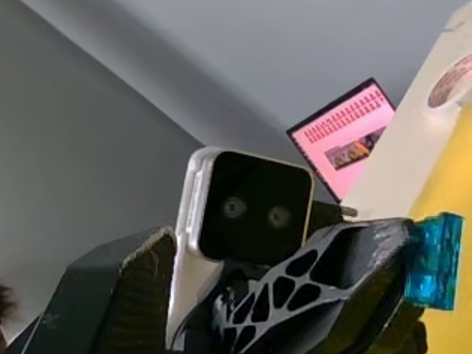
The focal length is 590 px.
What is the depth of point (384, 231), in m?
0.119
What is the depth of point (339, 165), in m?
1.211
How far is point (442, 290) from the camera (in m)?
0.110
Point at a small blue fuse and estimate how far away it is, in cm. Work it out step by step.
Location: (439, 263)
Opposite edges: (429, 307), (439, 213)
Size in the image = √((439 − 429)² + (307 − 213)²) = 95 px
Physical size ≈ 1.8 cm
Distance from the camera = focal length × physical size / size in the image = 590 × 1.8 / 95 = 11.2 cm
